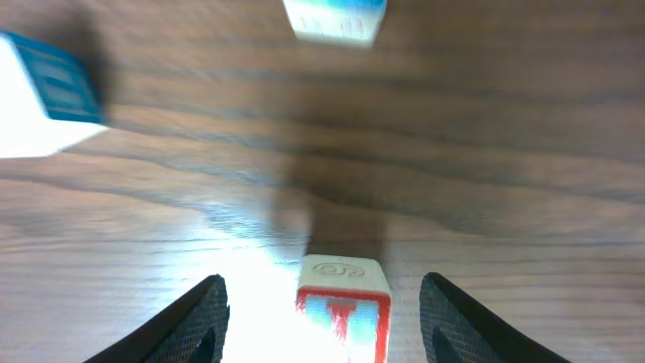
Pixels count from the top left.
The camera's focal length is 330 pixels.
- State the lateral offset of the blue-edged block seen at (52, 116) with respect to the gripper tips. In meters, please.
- 0.084 meters to the left
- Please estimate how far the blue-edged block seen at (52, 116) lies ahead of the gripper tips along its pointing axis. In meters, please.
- 0.029 meters
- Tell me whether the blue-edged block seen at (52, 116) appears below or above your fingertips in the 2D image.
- above
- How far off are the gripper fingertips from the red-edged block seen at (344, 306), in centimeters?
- 1.0 centimeters
